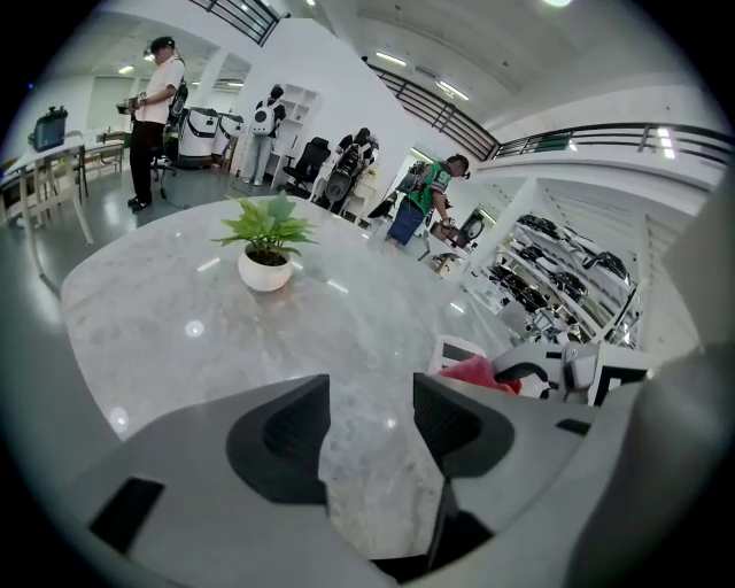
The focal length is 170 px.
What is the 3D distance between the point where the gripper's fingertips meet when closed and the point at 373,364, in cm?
8.7

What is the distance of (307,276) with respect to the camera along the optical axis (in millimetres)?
249

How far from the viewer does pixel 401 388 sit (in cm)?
18.3

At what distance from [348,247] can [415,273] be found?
214 mm

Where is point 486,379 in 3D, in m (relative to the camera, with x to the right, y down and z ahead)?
(0.115, 0.088, 0.146)

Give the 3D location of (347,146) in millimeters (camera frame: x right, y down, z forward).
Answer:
(-368, -2187, 2138)

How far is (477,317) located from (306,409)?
58.4cm

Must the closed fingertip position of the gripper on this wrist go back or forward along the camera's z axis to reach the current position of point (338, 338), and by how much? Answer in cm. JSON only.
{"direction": "forward", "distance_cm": 8.5}

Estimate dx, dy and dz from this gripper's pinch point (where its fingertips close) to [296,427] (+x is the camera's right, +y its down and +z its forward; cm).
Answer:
(-3.9, 0.4, -5.1)

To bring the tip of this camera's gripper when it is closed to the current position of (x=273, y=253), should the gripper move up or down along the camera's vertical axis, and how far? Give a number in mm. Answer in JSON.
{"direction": "up", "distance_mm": 97}

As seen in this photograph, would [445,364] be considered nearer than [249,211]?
No

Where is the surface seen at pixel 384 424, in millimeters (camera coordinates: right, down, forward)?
(12, 126, 142)

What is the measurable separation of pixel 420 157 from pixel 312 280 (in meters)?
5.17

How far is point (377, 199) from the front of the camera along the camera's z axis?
10.039 feet

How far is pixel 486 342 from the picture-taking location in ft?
1.33

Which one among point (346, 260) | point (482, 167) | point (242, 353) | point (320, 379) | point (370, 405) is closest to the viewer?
point (320, 379)

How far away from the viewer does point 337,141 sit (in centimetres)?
250.0

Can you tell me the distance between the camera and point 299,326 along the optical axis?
0.588 feet

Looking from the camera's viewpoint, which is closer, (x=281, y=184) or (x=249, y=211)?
(x=249, y=211)

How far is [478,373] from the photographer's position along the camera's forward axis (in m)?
0.15

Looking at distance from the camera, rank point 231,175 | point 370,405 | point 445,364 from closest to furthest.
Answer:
point 370,405
point 445,364
point 231,175

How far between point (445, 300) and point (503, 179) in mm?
4086

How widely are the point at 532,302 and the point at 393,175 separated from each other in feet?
9.72

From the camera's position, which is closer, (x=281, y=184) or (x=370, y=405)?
(x=370, y=405)

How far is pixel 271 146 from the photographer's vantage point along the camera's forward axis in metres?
2.17

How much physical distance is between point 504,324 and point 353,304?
75.0cm

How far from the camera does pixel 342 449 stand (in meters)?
0.11
